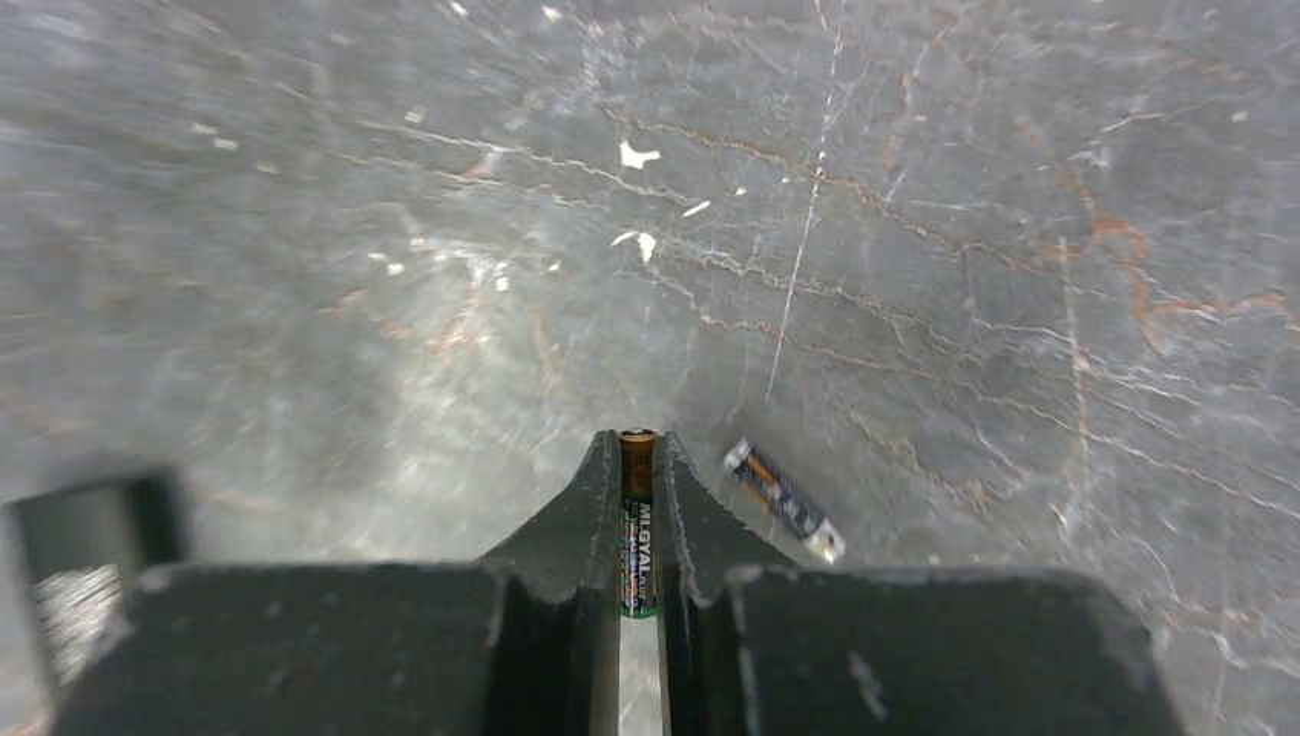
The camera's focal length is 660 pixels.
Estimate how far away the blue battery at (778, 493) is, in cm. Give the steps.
Physical size ≈ 4.4 cm
Edges: (733, 448), (842, 557)
Size in pixels = √((842 - 733)² + (557 - 448)²) = 154 px
Distance = focal length · physical size / size in pixels = 660 · 4.4 / 154 = 18.9 cm
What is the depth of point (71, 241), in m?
0.191
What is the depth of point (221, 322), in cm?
19.1
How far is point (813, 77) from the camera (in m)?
0.183
